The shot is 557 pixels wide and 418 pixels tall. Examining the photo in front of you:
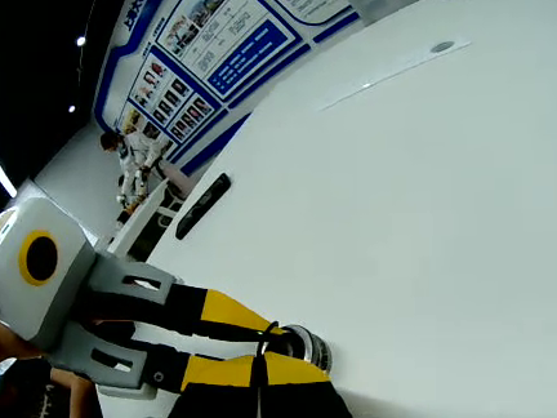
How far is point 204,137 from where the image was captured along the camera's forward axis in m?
3.235

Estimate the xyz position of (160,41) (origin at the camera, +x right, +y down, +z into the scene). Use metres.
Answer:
(-1.172, -1.756, 2.246)

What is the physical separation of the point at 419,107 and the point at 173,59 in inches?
114.01

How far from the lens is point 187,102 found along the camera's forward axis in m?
2.844

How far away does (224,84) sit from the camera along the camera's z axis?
8.277 feet

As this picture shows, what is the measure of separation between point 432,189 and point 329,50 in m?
0.880

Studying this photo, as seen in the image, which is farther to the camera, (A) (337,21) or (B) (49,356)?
(A) (337,21)

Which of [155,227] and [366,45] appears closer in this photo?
[366,45]

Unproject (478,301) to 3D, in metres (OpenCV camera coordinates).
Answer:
(0.095, 0.041, 0.097)

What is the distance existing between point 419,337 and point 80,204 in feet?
14.604

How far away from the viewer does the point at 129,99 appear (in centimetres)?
305.3

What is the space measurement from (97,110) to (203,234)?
4.341 m

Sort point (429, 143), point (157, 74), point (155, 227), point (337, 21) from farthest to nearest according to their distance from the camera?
point (157, 74)
point (155, 227)
point (337, 21)
point (429, 143)

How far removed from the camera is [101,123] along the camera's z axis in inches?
144.29

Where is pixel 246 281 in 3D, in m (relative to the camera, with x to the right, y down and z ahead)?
(-0.029, 0.068, 0.248)

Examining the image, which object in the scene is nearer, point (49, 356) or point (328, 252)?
point (49, 356)

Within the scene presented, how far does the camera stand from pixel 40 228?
0.329ft

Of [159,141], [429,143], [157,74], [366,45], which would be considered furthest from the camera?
[159,141]

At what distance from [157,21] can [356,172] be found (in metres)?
2.861

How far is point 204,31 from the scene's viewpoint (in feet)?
6.784

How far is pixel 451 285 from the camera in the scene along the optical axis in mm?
113

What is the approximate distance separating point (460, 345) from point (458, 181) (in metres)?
0.105

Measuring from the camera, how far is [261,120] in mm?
753
